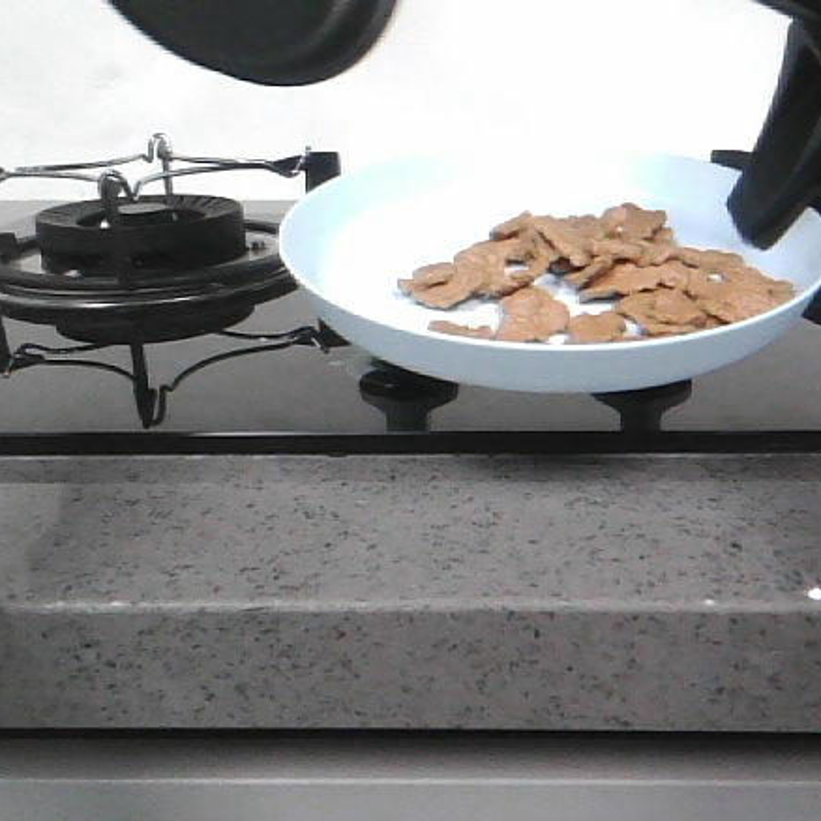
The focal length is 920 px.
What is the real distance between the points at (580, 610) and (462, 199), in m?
0.215
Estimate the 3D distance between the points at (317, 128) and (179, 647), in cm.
62.3
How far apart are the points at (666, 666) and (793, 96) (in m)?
0.207
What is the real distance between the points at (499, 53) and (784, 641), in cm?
63.3
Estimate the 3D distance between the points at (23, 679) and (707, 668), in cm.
17.9
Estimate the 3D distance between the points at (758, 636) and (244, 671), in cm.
13.3
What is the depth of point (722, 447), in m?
0.309
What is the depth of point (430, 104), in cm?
76.0
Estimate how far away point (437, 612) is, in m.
0.233
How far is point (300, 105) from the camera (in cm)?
76.1
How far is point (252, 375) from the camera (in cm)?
84.3
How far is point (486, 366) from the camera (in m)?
0.247
